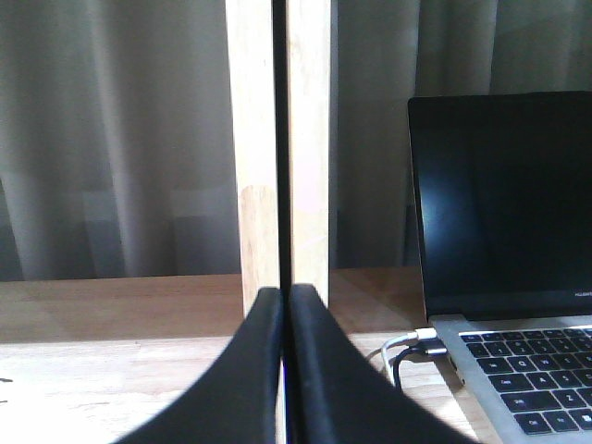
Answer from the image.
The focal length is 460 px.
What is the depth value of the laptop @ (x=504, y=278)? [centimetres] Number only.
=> 42.8
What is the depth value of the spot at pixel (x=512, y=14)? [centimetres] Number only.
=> 53.9
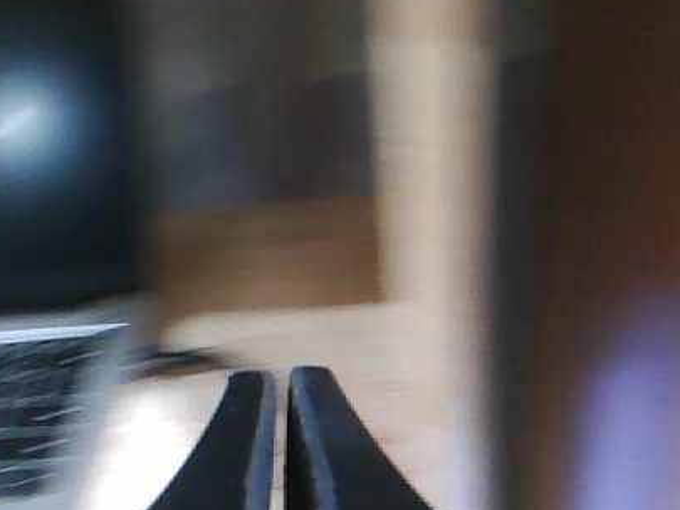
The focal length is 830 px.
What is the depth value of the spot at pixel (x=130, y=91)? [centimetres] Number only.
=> 46.5
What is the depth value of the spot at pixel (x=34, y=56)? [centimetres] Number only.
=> 44.4
